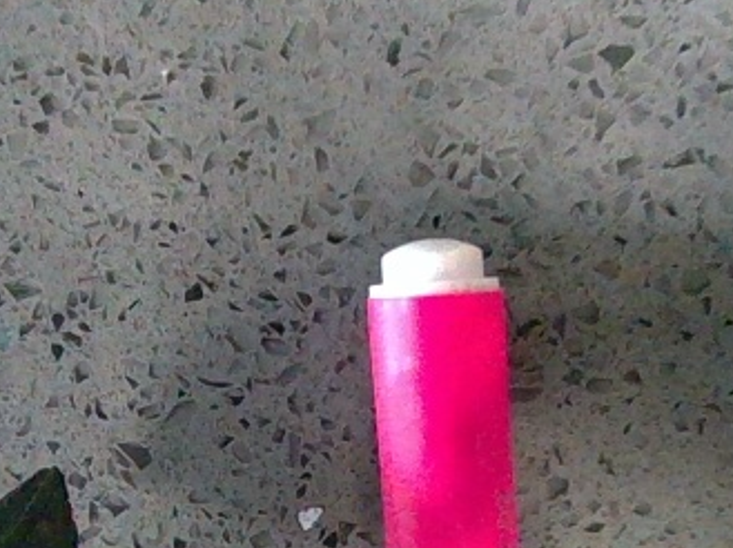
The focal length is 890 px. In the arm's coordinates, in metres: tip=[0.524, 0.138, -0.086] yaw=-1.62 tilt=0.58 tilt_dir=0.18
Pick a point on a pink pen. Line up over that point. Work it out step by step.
Pink pen: at (433, 310)
Spot straight below the gripper: (418, 499)
Gap right in the image ≈ 0.002 m
Gap up in the image ≈ 0.021 m
Image right, in the arm's axes = (cos(yaw), sin(yaw)) = (cos(-1.62), sin(-1.62)) = (-0.049, -0.999)
Image up, in the arm's axes = (-sin(yaw), cos(yaw)) = (0.999, -0.049)
Move = gap right · image right + gap up · image up = 0.002 · (-0.049, -0.999) + 0.021 · (0.999, -0.049) = (0.021, -0.003) m
New position = tip + move = (0.524, 0.138) + (0.021, -0.003) = (0.545, 0.135) m
Distance to move = √(0.021² + (-0.003)²) = 0.021 m
Already lined up (within 0.02 m)? 0.021 ≥ 0.02, so no
